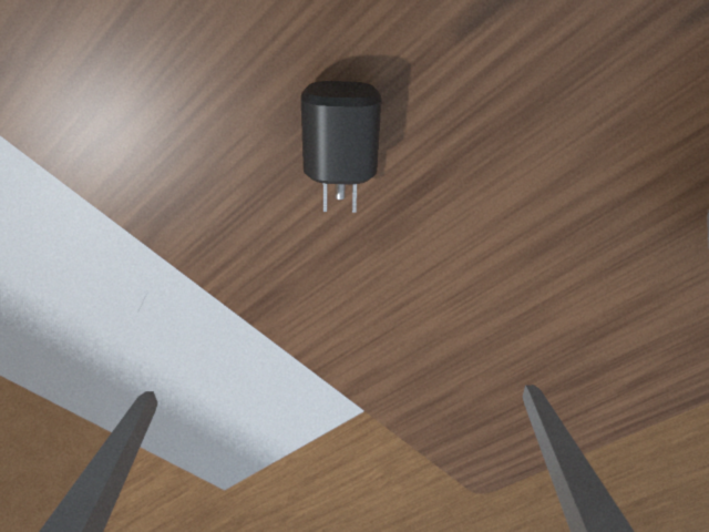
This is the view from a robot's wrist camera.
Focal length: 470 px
Prompt: how far is the plug away from the gripper tips
Response: about 0.111 m

Prompt: Test item: indicate whether point (215, 333) is located left or right of the gripper.
Response: left

Prompt: Is point (543, 294) positioned less than 0.4 m from the arm's fingertips? True or false?
Response: true

Prompt: Say the depth of point (238, 426).
Response: about 0.328 m

Prompt: How far do the fingertips need to slide left or right to match up with point (238, 426)?
Response: 0.079 m to the left

Prompt: Quick check: fingertips to point (215, 333), along the approach axis, how far?
Response: about 0.142 m

